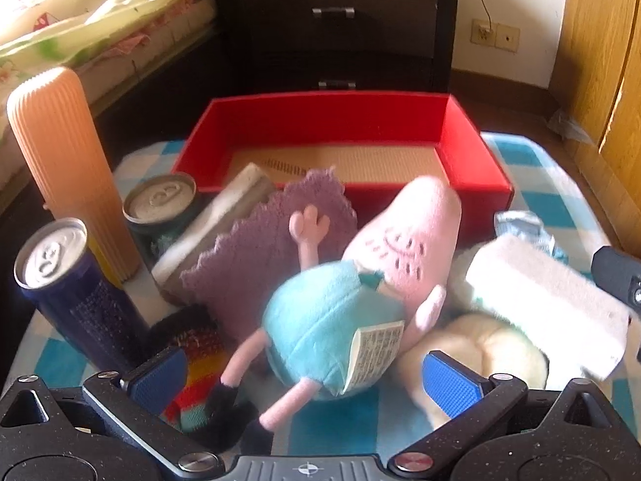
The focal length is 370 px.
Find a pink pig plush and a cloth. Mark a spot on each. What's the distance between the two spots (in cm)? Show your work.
Pink pig plush: pixel (383, 293), depth ≈ 20.0 cm
Cloth: pixel (380, 419), depth ≈ 21.8 cm
Gap in the image plane ≈ 8.3 cm
Depth gap = 21.8 - 20.0 = 1.8 cm
Distance = sqrt(gap in the image plane^2 + depth gap^2) = sqrt(8.3^2 + 1.8^2) = 8.5 cm
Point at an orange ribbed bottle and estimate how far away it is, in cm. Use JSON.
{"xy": [51, 120], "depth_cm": 17.7}
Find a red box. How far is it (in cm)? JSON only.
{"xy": [345, 118], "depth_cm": 39.8}
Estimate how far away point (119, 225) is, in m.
0.266
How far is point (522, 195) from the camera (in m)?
0.349
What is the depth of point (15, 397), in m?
0.069
